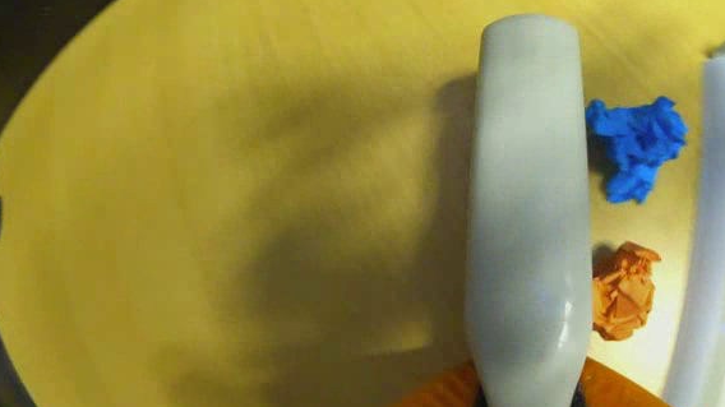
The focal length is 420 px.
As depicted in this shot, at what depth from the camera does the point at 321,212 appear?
0.20m

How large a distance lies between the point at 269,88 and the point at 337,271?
0.12m

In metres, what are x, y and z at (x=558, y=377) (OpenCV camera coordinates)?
(0.045, 0.051, 0.086)

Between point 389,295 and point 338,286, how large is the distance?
0.084 ft

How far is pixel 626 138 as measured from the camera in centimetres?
13.6

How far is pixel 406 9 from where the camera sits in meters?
0.21

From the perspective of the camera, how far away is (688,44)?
0.16 m

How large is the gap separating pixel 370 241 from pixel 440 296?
4.3cm

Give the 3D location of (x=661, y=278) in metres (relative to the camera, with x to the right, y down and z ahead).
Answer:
(0.130, 0.042, 0.144)

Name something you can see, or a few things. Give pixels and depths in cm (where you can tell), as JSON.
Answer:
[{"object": "small white broom", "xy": [527, 220]}, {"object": "blue crumpled scrap", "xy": [637, 146]}, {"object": "round desktop", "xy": [218, 155]}, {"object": "orange crumpled scrap", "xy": [624, 291], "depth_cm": 12.6}]

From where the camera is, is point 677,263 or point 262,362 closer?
point 677,263

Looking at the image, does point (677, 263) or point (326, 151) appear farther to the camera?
point (326, 151)

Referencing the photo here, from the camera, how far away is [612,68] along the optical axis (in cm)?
16.9

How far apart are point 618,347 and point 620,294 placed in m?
0.04

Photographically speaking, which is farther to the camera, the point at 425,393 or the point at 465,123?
the point at 465,123

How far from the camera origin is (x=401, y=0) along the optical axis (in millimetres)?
217

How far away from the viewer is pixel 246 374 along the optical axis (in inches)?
8.09

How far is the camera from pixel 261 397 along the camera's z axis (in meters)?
0.20
